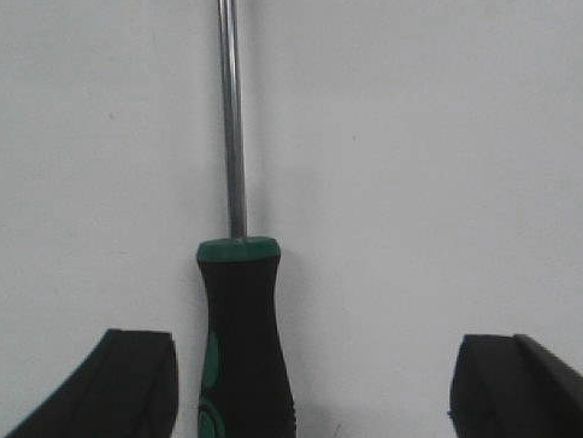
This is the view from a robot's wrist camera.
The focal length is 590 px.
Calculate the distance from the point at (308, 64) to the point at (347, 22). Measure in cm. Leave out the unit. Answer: 1.9
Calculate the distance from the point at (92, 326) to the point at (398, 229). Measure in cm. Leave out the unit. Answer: 11.0
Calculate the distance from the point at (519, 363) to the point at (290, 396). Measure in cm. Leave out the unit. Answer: 10.3
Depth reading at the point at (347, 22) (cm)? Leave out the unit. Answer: 19.9
